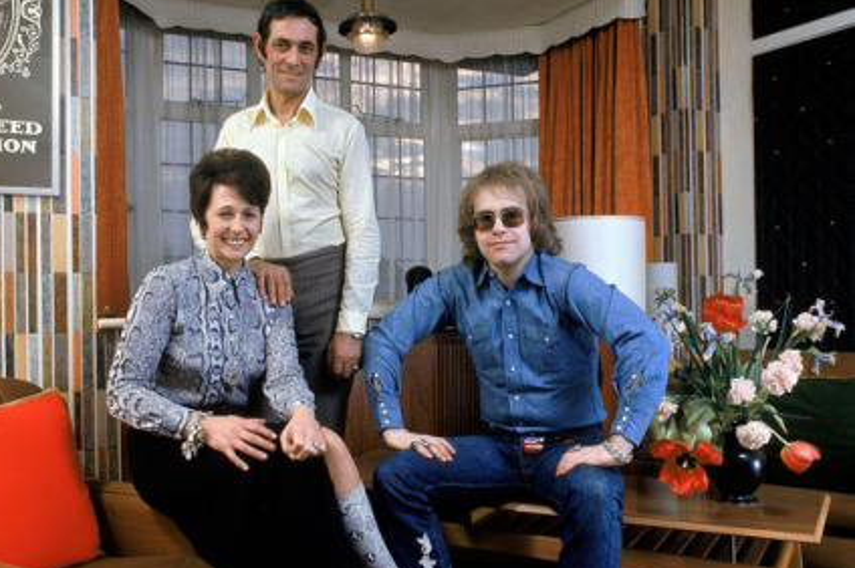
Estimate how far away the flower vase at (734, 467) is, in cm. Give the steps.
Edge pixels: (734, 432), (734, 503)
Actual size ≈ 17.4 cm
Size in the image = 503 - 432 = 71 px
Focal length ≈ 880 px
Depth = focal length * actual size / size in the image = 880 * 17.4 / 71 = 215.7 cm
